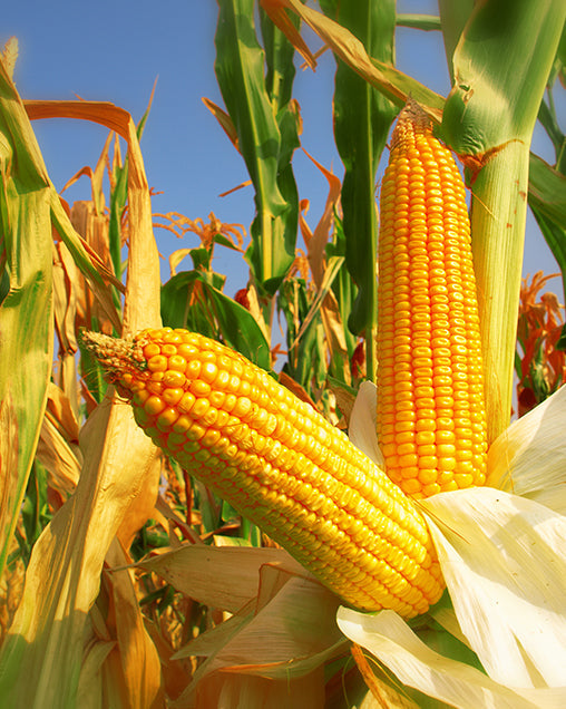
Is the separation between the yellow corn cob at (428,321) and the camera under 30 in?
yep
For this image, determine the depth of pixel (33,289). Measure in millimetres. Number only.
334
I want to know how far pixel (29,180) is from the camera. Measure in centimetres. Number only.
33.9
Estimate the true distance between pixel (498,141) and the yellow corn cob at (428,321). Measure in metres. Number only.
0.104
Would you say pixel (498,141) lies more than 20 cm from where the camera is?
yep
